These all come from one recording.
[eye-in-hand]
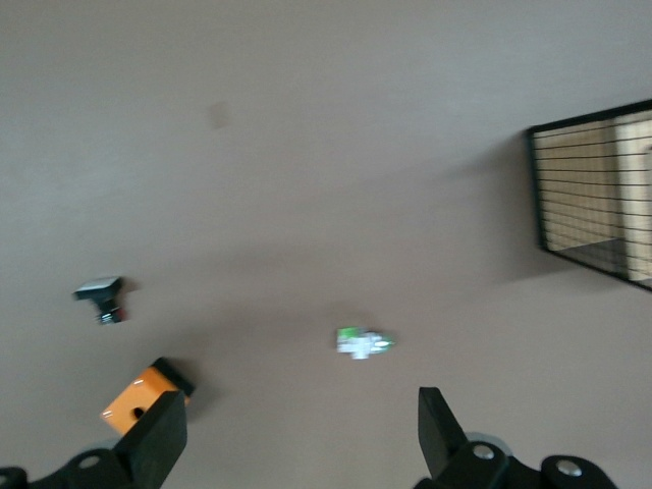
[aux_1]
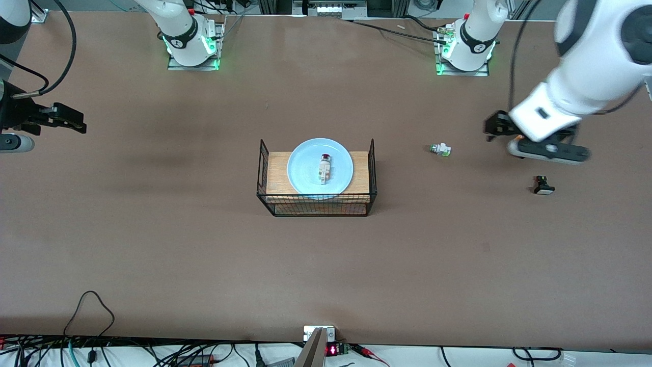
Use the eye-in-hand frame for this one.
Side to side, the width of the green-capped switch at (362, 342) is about 41 mm.
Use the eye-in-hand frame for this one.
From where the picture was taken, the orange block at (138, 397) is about 503 mm away.
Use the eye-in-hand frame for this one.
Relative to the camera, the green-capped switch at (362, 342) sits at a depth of 513 mm.
